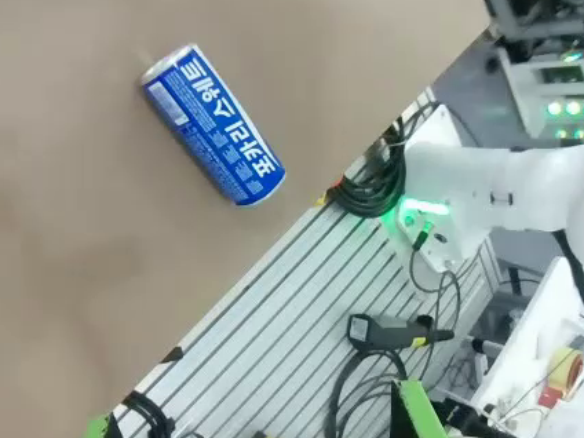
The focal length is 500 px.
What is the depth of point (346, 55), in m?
0.49
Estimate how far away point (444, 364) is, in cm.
89.5
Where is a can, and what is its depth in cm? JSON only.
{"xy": [212, 124], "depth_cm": 37.1}
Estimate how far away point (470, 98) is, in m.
2.25
